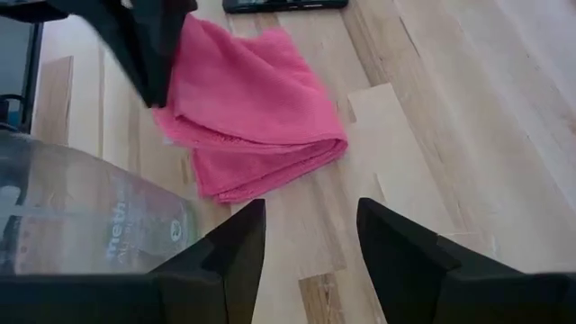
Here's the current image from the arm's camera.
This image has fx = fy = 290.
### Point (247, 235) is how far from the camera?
about 0.072 m

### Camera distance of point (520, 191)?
about 0.236 m

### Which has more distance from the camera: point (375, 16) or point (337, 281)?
point (375, 16)

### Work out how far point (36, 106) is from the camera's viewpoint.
about 0.361 m

